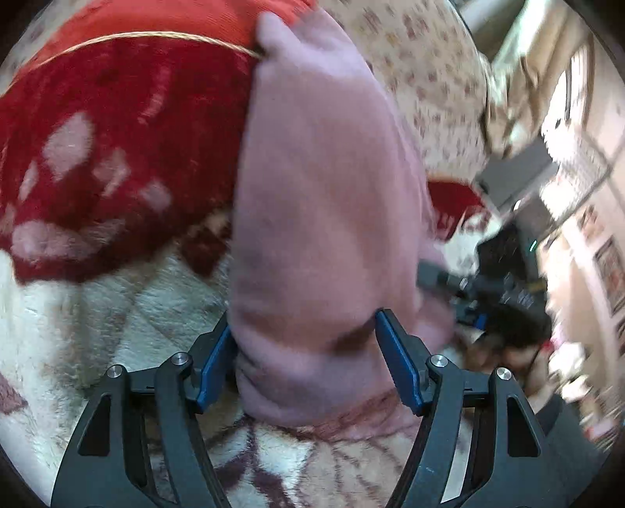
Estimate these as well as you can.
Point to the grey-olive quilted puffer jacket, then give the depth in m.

No grey-olive quilted puffer jacket in view, so I can't say.

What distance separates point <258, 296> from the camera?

Point <258, 296> sits about 0.093 m away.

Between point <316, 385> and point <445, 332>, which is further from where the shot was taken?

Point <445, 332>, I'd say.

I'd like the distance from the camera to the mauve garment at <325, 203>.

Close to 0.096 m.

